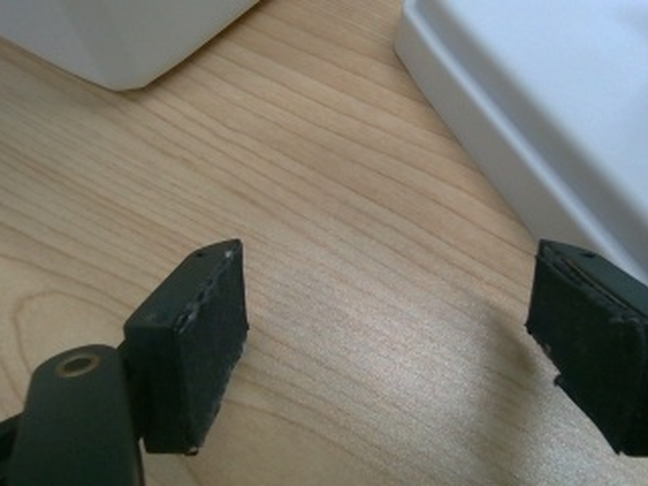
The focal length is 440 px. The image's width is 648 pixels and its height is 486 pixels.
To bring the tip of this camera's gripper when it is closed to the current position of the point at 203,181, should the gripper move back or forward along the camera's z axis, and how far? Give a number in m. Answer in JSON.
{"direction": "forward", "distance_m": 0.025}

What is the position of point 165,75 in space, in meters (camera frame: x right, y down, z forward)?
(-0.057, -0.060, 0.161)

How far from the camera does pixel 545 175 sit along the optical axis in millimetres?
112

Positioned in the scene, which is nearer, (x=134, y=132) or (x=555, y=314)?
(x=555, y=314)

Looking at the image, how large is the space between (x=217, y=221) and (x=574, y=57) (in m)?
0.112

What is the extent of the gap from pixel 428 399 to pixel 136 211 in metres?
0.097

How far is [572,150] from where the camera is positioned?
10.6 cm

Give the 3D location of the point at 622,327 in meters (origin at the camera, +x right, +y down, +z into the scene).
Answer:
(0.046, 0.013, 0.064)

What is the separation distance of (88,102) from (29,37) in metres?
0.026

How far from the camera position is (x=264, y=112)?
15.1 centimetres

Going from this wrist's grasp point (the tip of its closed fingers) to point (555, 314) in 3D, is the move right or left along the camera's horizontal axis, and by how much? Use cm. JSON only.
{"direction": "right", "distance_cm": 2.9}

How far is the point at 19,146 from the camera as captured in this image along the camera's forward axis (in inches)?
5.76

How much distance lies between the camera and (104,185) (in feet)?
0.451

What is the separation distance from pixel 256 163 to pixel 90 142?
55 millimetres

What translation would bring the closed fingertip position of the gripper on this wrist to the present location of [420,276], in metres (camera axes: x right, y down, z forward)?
(0.011, 0.001, 0.007)

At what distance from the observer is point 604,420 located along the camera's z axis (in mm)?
70

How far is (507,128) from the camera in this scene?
12.0 centimetres

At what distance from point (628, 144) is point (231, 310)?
10.1cm

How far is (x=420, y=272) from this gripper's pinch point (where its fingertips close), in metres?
0.013

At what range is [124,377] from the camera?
0.063 metres

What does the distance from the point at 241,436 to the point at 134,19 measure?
0.390 ft

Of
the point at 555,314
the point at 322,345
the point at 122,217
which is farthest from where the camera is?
the point at 122,217

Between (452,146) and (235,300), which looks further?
(452,146)

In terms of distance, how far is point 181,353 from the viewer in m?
0.065

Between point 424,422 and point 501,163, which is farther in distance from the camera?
point 501,163

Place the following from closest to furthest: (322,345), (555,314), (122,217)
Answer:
(555,314)
(322,345)
(122,217)

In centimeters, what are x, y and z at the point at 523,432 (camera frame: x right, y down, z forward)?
(4.6, 4.3, 9.8)
